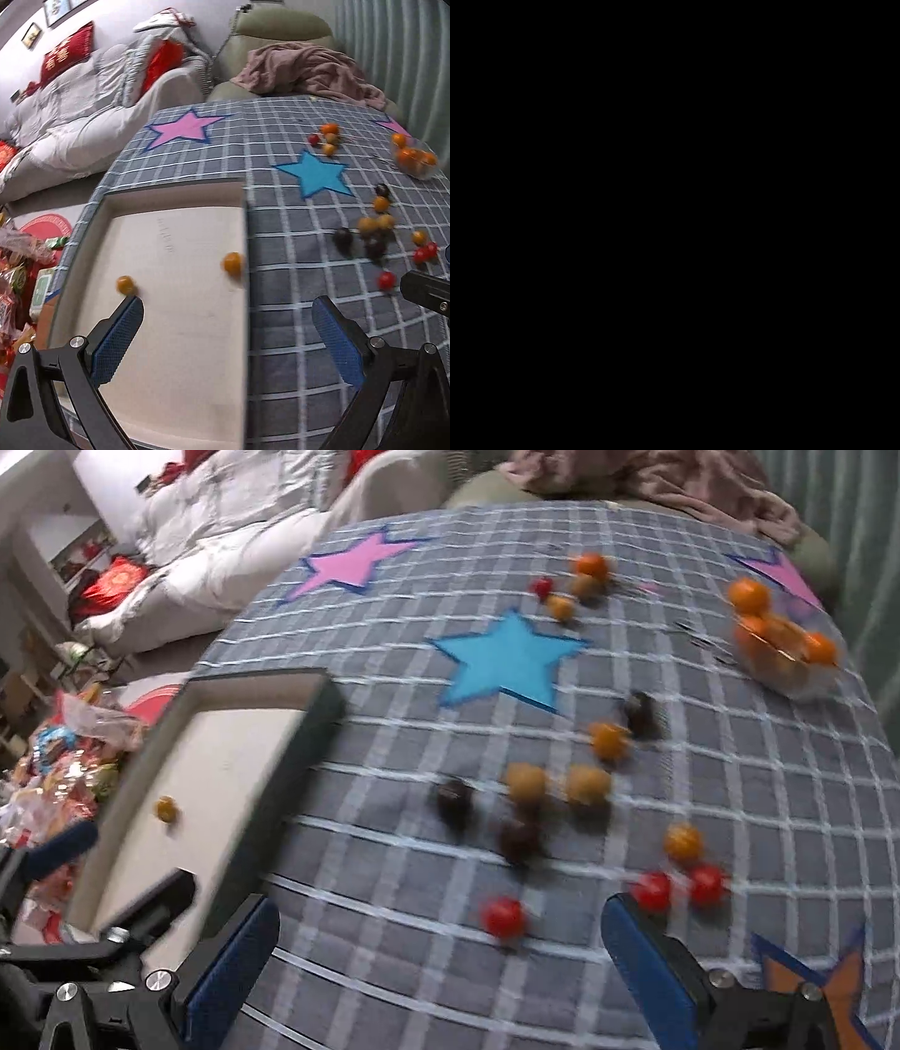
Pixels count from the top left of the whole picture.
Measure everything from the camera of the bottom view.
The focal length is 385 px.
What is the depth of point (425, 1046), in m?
0.155
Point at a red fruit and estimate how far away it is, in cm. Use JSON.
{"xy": [503, 916], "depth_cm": 16.9}
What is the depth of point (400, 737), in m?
0.258
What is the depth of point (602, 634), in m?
0.270
